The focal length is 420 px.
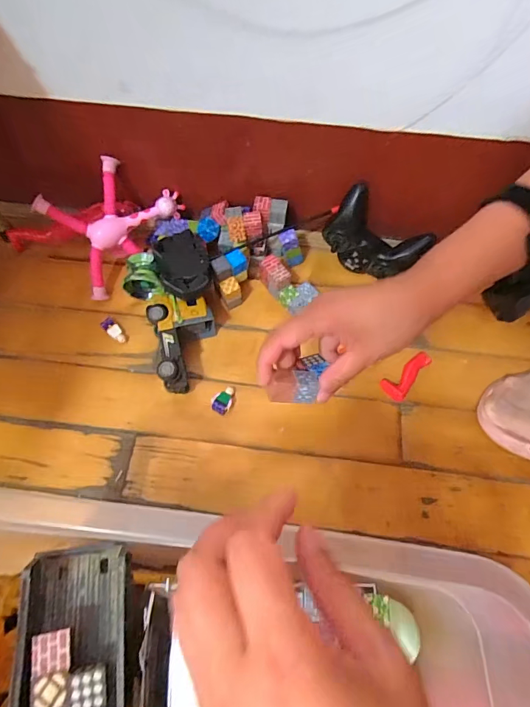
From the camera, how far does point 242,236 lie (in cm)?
50.8

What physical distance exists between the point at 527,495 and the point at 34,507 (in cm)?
52.4

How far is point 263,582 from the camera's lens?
150mm

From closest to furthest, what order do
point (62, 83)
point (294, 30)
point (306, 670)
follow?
point (306, 670)
point (294, 30)
point (62, 83)

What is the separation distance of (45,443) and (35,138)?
1.164 feet

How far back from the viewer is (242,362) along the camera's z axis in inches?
20.00

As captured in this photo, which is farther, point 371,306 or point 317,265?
point 317,265

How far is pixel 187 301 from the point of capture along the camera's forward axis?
48.6 cm

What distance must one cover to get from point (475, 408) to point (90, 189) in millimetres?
563

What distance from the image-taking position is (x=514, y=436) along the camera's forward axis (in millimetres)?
462

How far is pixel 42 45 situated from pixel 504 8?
0.426 meters

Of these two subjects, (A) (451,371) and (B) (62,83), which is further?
(A) (451,371)

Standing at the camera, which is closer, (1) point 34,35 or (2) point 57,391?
(1) point 34,35

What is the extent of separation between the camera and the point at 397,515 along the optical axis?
0.447 m

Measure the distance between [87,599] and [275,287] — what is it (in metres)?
0.380

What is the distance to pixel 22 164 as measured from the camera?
0.523 metres

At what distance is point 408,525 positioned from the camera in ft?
1.450

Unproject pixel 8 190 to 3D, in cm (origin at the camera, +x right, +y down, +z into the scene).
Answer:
(-34.6, -22.0, 56.1)

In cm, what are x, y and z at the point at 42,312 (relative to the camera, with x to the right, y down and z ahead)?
(-28.5, -5.2, 53.4)

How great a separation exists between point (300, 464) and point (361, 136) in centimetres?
35.7

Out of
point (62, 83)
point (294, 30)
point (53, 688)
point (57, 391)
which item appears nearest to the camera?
point (53, 688)

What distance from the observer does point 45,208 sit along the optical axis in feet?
1.568

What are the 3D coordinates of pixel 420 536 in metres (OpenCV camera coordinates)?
(0.161, 0.188, 0.436)
